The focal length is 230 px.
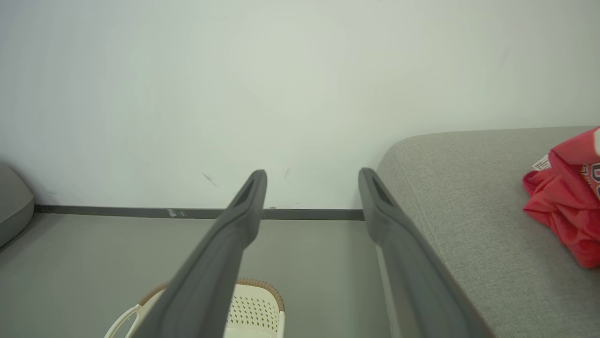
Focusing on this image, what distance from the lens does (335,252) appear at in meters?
0.637

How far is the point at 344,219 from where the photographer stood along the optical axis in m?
0.717

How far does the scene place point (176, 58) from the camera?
20.81 inches

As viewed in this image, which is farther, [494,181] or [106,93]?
[106,93]

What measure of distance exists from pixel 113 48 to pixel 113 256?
61.3cm

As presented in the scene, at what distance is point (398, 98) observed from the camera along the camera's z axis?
19.73 inches

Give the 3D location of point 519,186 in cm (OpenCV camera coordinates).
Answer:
(27.3, 2.3, 28.0)

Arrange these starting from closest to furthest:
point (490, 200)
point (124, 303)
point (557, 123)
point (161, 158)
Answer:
point (490, 200) → point (557, 123) → point (124, 303) → point (161, 158)

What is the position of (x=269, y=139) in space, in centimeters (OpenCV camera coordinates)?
(-7.9, -7.6, 60.7)

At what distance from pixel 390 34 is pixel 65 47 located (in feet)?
2.552

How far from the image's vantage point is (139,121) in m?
0.639

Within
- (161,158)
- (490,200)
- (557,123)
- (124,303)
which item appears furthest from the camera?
(161,158)

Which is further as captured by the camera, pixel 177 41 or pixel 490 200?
pixel 177 41

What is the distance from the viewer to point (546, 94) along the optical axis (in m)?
0.445

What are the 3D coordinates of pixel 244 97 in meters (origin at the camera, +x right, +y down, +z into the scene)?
(-0.134, -0.170, 0.556)

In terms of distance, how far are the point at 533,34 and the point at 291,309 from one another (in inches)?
28.83

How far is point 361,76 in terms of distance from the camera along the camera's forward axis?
48.9 centimetres

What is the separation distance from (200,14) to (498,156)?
60.1 centimetres

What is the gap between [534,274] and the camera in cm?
19.9

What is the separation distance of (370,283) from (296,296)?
179mm

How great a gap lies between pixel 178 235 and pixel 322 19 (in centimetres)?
74.9

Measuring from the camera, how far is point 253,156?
0.644 m

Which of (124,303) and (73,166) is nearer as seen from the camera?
(124,303)
